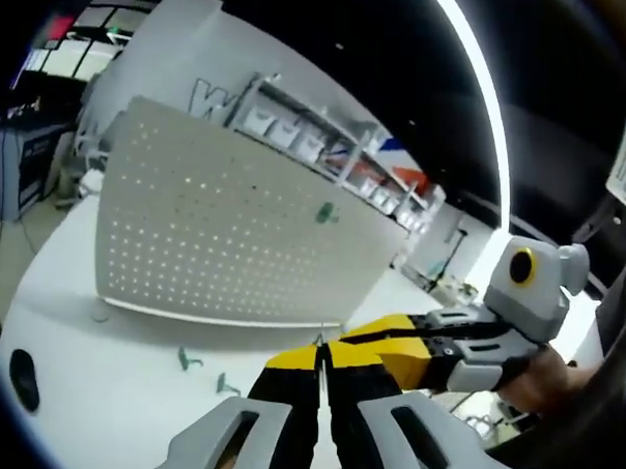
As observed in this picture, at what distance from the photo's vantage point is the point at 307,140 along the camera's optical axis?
7.311 feet

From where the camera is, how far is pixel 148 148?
227 mm

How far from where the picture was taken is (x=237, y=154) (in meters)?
0.300

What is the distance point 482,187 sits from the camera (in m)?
3.395

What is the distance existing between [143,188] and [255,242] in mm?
218

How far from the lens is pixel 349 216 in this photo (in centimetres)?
46.8

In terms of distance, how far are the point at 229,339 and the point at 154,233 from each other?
0.864 ft

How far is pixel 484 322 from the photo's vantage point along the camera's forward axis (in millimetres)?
114

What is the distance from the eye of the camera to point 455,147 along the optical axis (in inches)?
111.12

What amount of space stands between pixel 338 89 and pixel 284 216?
3.095 meters

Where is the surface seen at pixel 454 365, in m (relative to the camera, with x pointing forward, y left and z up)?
(0.083, -0.075, -0.070)

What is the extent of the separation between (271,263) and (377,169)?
332.0 centimetres

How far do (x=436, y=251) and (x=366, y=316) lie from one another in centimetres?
489.2

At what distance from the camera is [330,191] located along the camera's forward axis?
0.411m

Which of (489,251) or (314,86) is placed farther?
(489,251)

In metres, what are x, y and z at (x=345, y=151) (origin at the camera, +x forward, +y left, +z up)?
(3.186, -0.493, 1.271)

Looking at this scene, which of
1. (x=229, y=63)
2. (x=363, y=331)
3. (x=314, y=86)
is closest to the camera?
(x=363, y=331)

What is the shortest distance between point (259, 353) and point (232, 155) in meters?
0.388

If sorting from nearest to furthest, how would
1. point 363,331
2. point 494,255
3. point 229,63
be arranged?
point 363,331 < point 229,63 < point 494,255

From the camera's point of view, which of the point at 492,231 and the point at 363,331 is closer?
the point at 363,331

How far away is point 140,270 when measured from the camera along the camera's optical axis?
294 mm

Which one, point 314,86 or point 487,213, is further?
point 487,213

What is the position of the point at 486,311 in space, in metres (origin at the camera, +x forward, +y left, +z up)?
(0.129, -0.140, -0.061)
